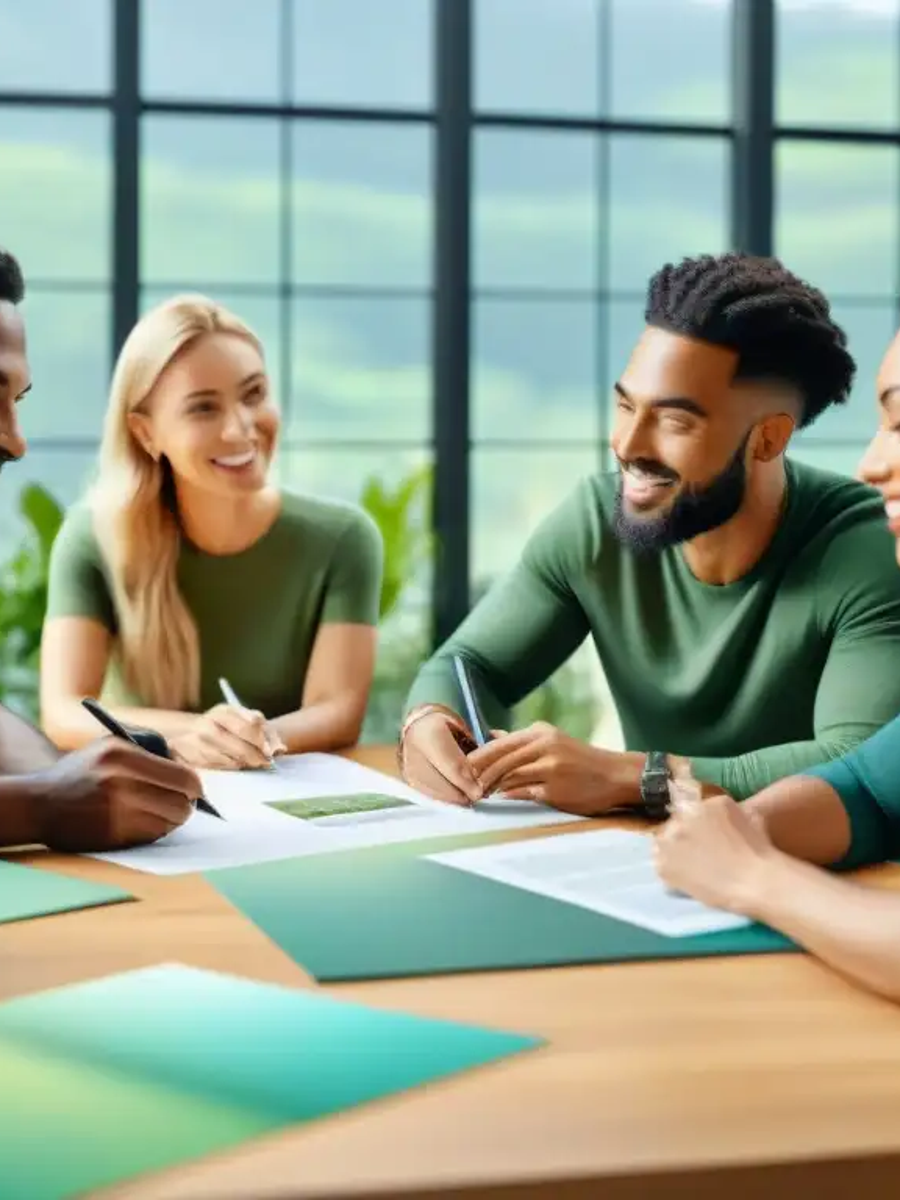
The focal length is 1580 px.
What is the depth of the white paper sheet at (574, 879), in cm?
147.2
